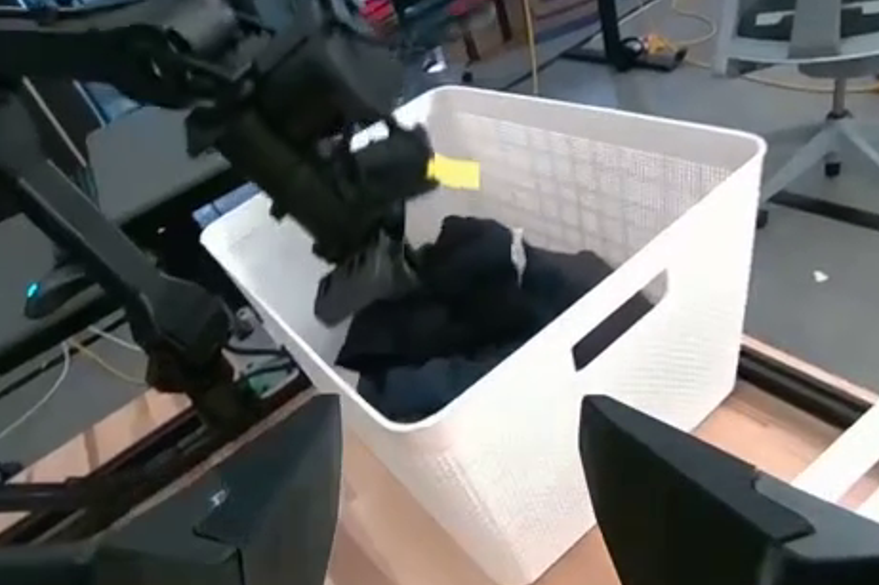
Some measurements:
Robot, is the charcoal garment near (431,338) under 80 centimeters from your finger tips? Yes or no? yes
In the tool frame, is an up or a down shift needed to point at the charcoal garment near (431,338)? down
